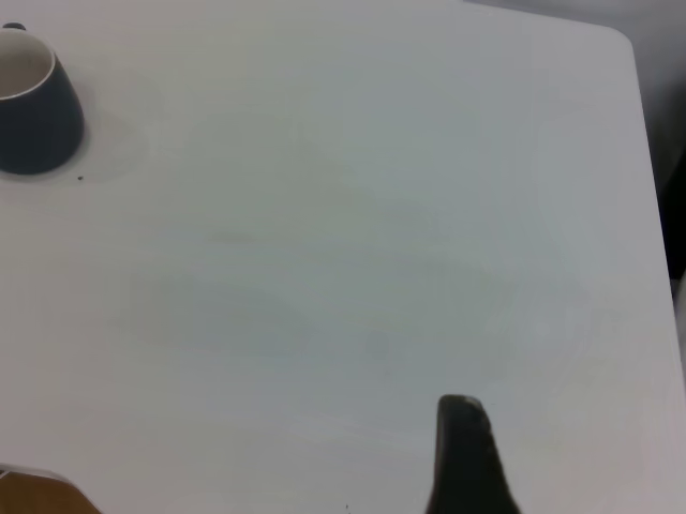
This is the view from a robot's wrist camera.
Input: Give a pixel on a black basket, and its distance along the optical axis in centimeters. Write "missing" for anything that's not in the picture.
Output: missing
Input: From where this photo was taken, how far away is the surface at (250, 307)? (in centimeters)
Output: About 50.7 centimetres
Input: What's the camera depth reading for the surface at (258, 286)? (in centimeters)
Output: About 51.6 centimetres
